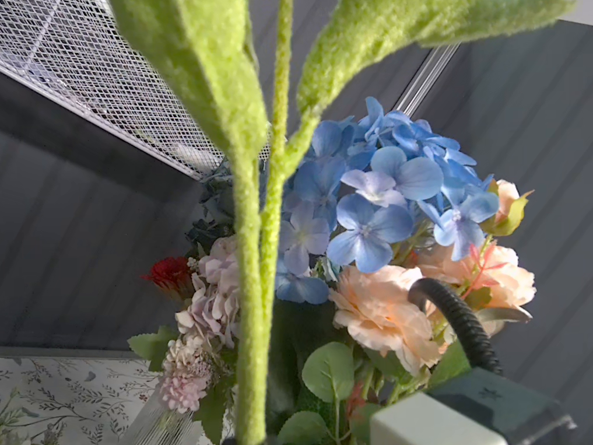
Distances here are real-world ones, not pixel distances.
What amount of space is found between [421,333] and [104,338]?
1.996ft

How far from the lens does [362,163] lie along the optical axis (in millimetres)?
235

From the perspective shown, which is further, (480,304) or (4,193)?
(4,193)

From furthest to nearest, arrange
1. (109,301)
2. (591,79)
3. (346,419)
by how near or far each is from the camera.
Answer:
(591,79) > (109,301) > (346,419)

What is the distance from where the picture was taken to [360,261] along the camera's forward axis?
22.3 cm

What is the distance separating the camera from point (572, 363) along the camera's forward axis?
2.236 ft

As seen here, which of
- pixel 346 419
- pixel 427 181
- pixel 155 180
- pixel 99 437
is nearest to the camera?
pixel 427 181

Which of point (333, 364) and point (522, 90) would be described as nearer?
point (333, 364)

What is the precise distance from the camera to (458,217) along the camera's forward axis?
0.777ft

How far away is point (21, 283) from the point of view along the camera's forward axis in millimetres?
501

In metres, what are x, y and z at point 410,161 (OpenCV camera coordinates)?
(0.063, -0.032, 0.235)

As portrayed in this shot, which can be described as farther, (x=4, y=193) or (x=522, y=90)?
(x=522, y=90)

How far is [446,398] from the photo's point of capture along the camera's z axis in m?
0.109

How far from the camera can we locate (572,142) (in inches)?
30.02

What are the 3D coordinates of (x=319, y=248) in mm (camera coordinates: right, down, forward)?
(12, 15, 229)

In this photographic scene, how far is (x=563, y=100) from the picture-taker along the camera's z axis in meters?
0.788

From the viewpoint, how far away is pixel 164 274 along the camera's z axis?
1.298ft

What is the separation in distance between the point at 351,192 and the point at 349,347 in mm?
102

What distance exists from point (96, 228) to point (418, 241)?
47.3 cm

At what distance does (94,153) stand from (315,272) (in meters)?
0.384

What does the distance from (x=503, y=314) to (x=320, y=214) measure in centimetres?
12.9

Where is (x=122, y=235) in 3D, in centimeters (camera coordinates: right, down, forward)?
(-27.4, 1.9, 58.3)

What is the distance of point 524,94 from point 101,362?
2.946 feet
